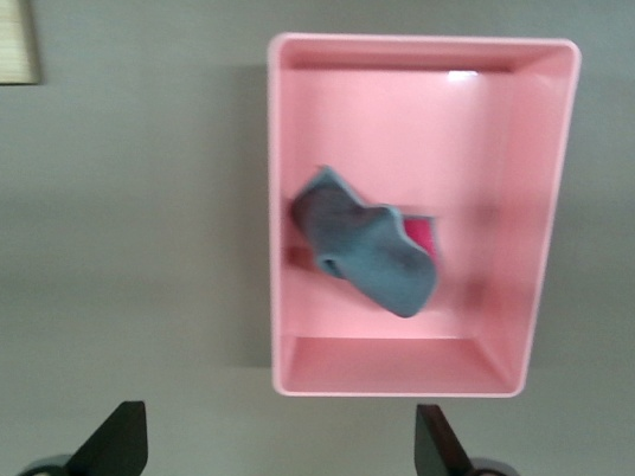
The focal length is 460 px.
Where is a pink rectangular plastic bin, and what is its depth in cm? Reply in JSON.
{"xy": [446, 128], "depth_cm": 46.8}
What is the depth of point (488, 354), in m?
0.50
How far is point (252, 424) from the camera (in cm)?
56.7
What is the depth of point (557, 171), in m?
0.38
